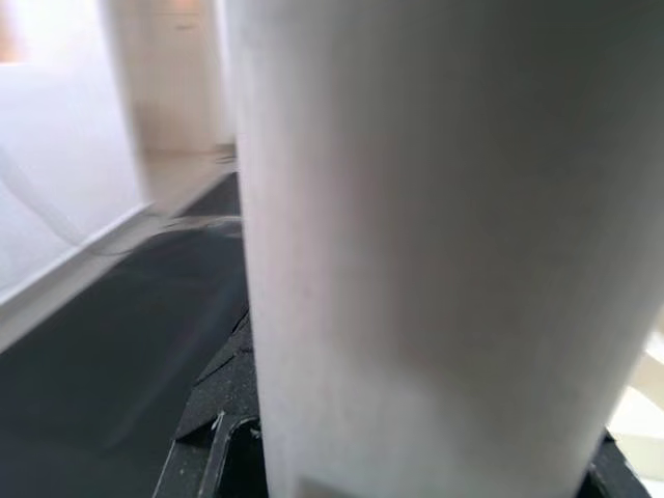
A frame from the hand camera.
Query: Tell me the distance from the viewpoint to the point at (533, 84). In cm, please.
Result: Estimated at 3.9 centimetres.
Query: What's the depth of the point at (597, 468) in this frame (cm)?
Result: It's roughly 6.2 centimetres from the lens.
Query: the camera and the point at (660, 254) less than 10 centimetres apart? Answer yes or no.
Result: Yes.
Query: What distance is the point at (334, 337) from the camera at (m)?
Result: It's roughly 0.053 metres from the lens.
